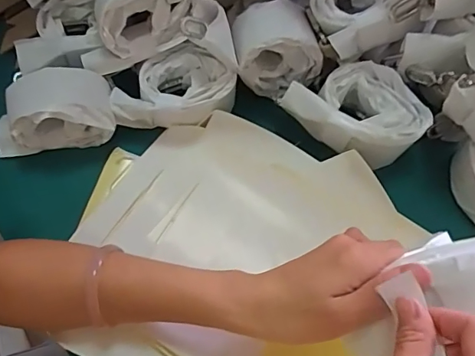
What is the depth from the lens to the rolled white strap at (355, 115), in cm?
41.0
